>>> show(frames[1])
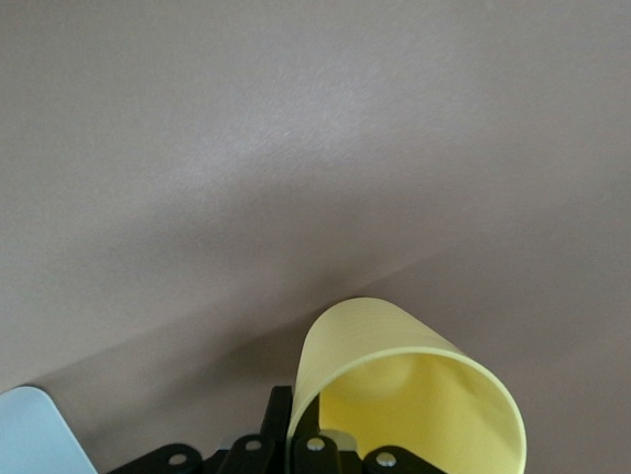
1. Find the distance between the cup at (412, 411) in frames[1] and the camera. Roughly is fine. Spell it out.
Nineteen centimetres
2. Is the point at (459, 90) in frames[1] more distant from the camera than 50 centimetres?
No
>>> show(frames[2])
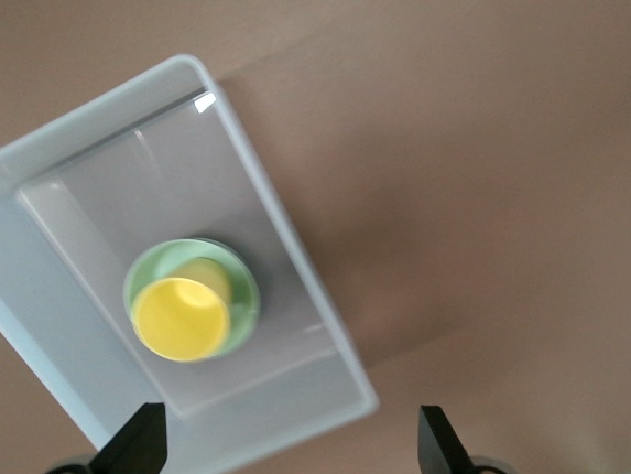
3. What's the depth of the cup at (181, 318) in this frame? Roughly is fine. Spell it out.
Thirty-five centimetres
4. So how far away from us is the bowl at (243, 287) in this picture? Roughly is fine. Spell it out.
Forty-one centimetres
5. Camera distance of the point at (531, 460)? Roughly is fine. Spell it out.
Fifty-two centimetres
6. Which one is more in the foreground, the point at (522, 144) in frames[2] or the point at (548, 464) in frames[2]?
The point at (522, 144) in frames[2]
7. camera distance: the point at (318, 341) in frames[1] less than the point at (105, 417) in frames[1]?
Yes
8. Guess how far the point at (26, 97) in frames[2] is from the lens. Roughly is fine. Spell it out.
Thirty-nine centimetres
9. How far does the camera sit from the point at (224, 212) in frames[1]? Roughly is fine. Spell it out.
Twenty centimetres
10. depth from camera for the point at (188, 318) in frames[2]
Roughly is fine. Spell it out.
Thirty-six centimetres
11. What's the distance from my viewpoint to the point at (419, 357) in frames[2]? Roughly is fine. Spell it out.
Forty-seven centimetres
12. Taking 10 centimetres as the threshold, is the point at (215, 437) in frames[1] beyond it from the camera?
Yes
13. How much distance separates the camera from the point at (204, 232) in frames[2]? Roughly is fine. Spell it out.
Forty-two centimetres
